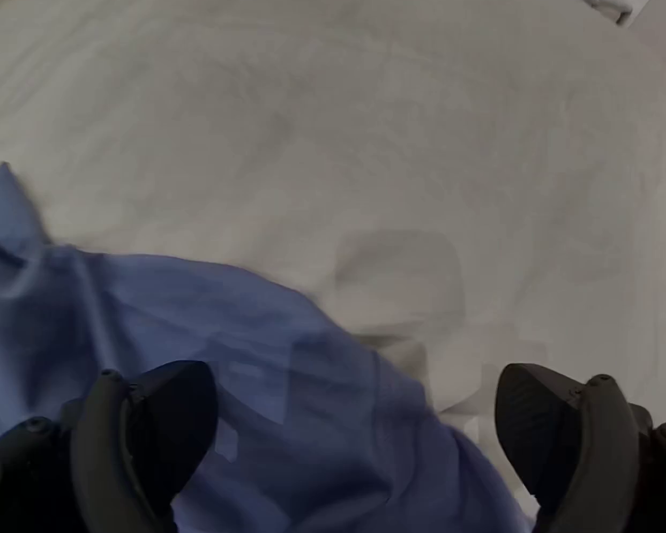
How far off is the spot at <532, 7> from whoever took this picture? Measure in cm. That's 23.6 cm.
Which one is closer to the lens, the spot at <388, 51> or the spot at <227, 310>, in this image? The spot at <227, 310>, by the look of it.
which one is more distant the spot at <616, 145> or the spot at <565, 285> The spot at <616, 145> is deeper.
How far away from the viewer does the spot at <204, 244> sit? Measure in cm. It's about 12.9 cm away.
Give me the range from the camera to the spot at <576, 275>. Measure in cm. Depth: 13.3 cm.
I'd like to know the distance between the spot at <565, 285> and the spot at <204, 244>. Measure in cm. About 18.1 cm.
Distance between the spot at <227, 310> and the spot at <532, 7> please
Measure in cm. I'd say 47.7 cm.
